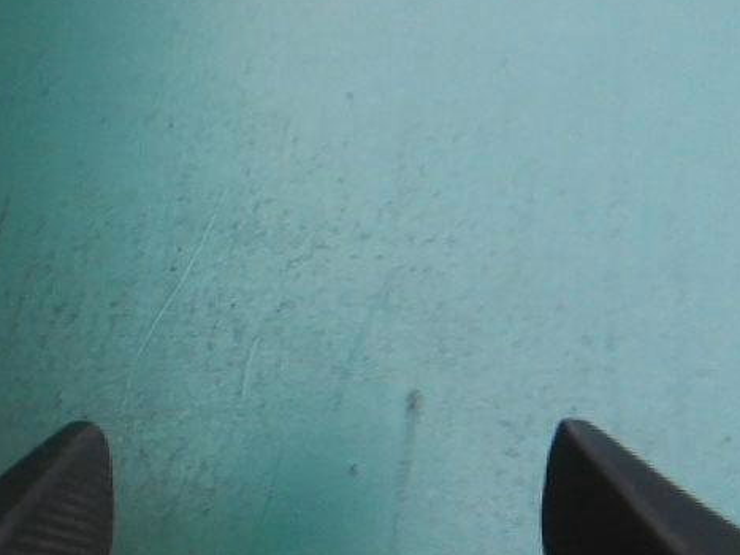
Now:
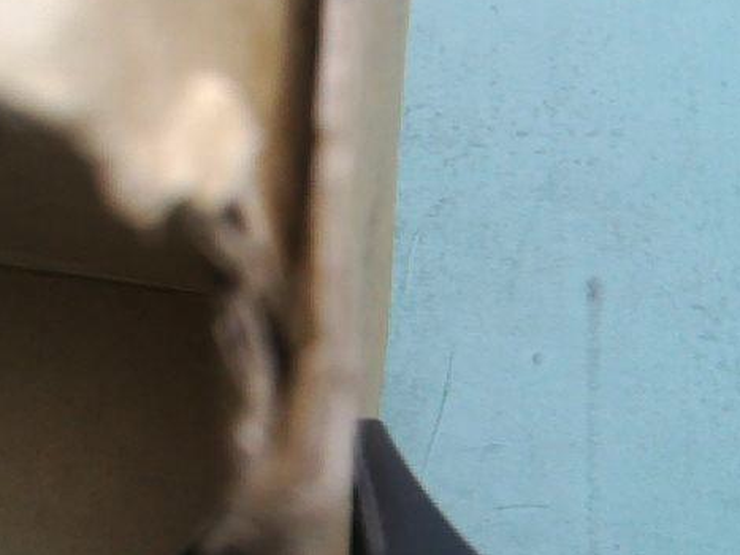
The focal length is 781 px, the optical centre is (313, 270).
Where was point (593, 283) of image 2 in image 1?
[413, 395]
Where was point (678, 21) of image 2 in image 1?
[529, 120]
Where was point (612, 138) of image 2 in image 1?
[449, 246]
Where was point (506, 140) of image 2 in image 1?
[350, 244]
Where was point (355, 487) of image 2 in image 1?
on the gripper
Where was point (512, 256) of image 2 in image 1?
[343, 365]
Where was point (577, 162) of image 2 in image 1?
[414, 270]
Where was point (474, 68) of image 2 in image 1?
[328, 164]
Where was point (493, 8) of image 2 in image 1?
[353, 97]
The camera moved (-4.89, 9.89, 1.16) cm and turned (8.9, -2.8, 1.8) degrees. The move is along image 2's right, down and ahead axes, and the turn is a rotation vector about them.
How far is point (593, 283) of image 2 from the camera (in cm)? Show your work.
Same point in image 1: (413, 395)
Lens distortion: small
Without the rotation = (413, 395) rotated by (-8.9, 2.8, -1.8) degrees = (463, 521)
Disparity in y = 521 − 283 = 238 px
Pixels from centre = 521 − 270 = 251 px
Depth = (focal length × move down − pixels from centre × move ahead) ÷ disparity = (781 × 9.89 − 251 × 1.16) ÷ 238 = (7724.09 − 291.16) ÷ 238 = 7432.93 ÷ 238 = 31.2 cm
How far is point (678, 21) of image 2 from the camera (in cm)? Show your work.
Same point in image 1: (529, 120)
Lens distortion: small
Without the rotation = (529, 120) rotated by (-8.9, 2.8, -1.8) degrees = (563, 235)
Disparity in y = 235 − 21 = 214 px
Pixels from centre = 235 − 270 = -35 px
Depth = (focal length × move down − pixels from centre × move ahead) ÷ disparity = (781 × 9.89 − (-35) × 1.16) ÷ 214 = (7724.09 − (-40.6)) ÷ 214 = 7764.69 ÷ 214 = 36.3 cm
